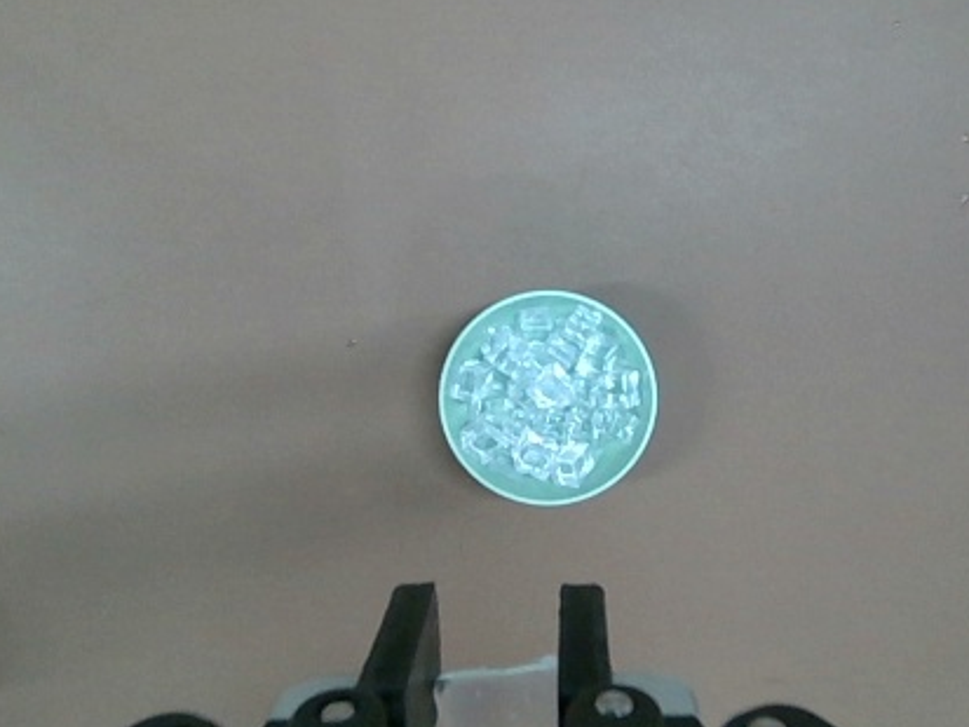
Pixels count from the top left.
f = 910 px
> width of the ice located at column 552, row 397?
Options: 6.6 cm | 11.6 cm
11.6 cm
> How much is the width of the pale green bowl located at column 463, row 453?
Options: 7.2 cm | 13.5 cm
13.5 cm
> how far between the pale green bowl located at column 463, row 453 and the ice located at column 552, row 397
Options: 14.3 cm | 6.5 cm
6.5 cm
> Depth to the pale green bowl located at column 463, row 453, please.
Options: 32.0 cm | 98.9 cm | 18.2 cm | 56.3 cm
56.3 cm
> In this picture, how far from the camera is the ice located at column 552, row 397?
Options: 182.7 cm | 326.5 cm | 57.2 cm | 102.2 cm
57.2 cm
